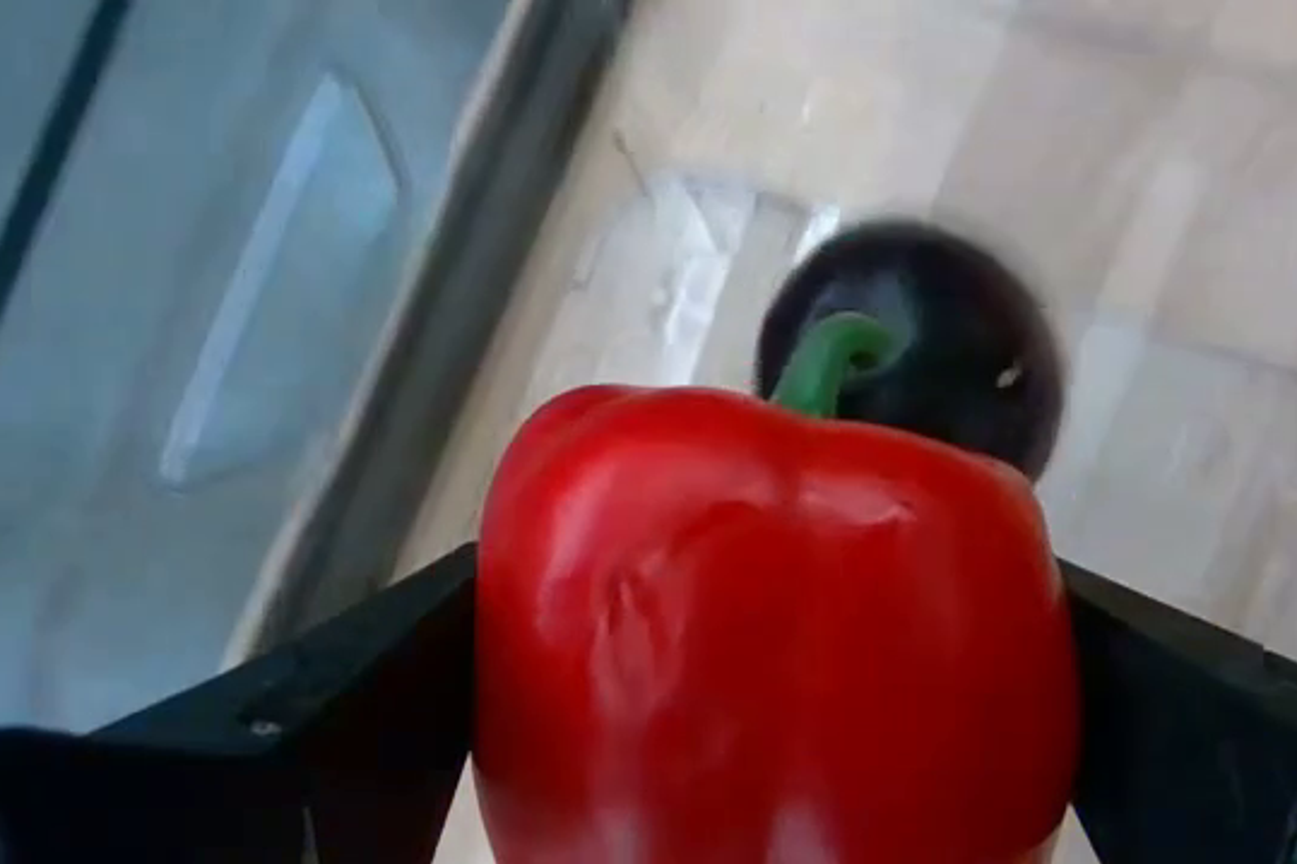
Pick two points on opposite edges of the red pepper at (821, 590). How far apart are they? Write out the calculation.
Actual size ≈ 6.2 cm
Opposite edges: (477, 590), (1062, 590)
Size in the image = 1062 - 477 = 585 px
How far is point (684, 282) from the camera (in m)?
0.210
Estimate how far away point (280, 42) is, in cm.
23.5
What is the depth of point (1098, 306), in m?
0.192
